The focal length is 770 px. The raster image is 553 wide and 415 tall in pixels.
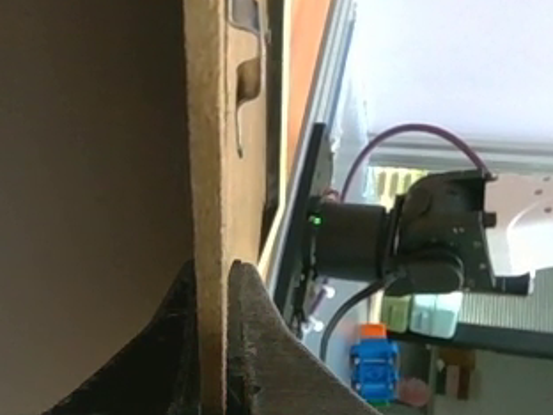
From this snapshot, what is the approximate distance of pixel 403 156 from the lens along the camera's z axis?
0.943 metres

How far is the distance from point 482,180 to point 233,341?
1.687 ft

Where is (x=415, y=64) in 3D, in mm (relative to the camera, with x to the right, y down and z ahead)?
(158, -165, 891)

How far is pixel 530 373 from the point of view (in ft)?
16.222

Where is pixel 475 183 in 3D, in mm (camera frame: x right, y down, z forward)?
(149, -18, 589)

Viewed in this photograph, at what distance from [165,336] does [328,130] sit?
23.49 inches

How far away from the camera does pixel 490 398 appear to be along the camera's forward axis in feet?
16.128

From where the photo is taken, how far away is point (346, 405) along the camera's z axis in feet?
0.272

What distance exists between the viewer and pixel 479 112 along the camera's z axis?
3.067 ft

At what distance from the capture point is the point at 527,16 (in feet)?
2.643

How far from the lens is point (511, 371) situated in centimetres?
495.7

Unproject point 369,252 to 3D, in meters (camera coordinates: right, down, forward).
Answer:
(0.071, 0.035, 0.606)

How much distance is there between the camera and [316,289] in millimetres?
681

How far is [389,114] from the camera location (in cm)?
96.8
